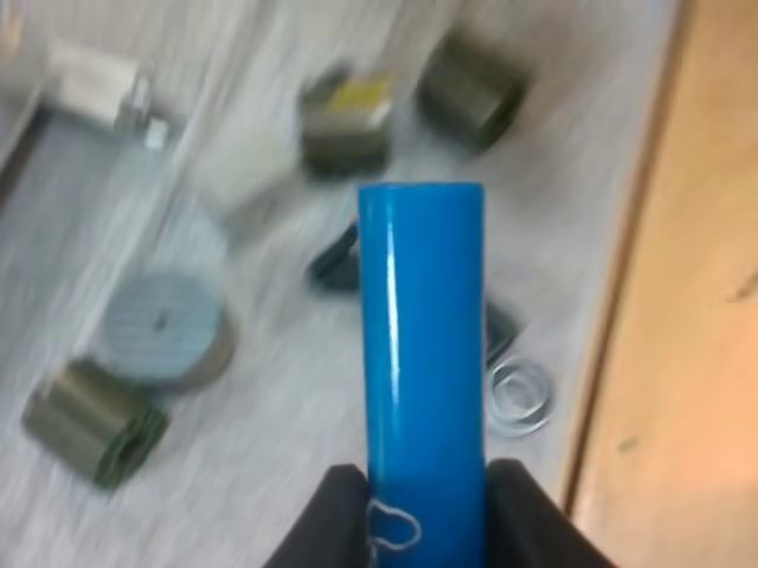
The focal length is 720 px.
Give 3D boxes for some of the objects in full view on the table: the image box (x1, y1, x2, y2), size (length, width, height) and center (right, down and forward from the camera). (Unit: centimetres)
dark green roll: [23, 362, 168, 489], [4.3, 3.5, 3.5], [-11.2, 5.6, 29.4] cm
gray round disc: [102, 271, 233, 387], [4.9, 4.6, 2.8], [-8.7, 2.2, 30.8] cm
white block: [192, 129, 309, 248], [4.2, 3.5, 3.6], [-5.5, -4.3, 32.4] cm
dark green roll: [417, 28, 529, 149], [4.3, 3.6, 3.5], [4.1, -8.4, 33.3] cm
white block: [46, 41, 140, 128], [6.3, 4.5, 2.3], [-14.3, -9.9, 35.7] cm

